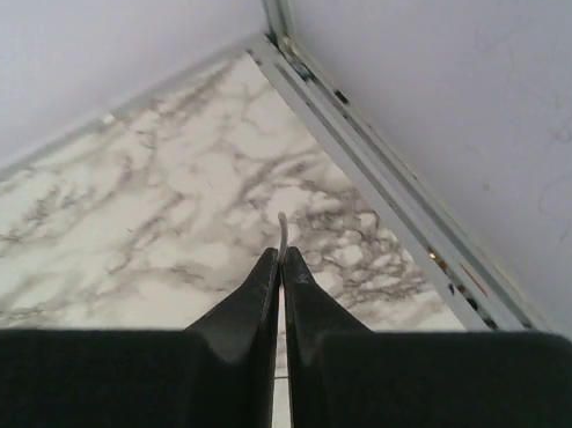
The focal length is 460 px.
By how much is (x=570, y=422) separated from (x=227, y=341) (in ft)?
0.17

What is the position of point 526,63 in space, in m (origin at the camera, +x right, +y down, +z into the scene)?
(0.162, -0.102, 0.300)

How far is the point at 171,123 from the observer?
2.025ft

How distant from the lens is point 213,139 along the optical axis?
0.59 metres

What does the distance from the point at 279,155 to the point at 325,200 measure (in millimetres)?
88

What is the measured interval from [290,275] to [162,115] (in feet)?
1.83

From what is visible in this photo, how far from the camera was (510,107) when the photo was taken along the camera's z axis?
1.110ft

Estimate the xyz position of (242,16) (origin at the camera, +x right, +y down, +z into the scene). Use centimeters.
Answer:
(-6.4, -29.3, 66.5)

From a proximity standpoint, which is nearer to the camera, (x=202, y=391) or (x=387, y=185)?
(x=202, y=391)

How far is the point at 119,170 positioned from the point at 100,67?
0.15 meters

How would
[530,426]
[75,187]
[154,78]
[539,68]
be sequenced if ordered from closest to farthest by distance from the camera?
[530,426] < [539,68] < [75,187] < [154,78]

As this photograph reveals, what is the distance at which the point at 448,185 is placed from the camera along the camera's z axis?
495 millimetres

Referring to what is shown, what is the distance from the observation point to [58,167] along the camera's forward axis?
61.7 cm

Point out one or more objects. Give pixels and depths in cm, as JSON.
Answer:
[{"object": "thin pale strip", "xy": [283, 228], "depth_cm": 50.1}]

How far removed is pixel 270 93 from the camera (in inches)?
24.12

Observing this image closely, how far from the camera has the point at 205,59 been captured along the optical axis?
0.68 metres

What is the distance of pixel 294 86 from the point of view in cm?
63.1

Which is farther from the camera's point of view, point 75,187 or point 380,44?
point 75,187
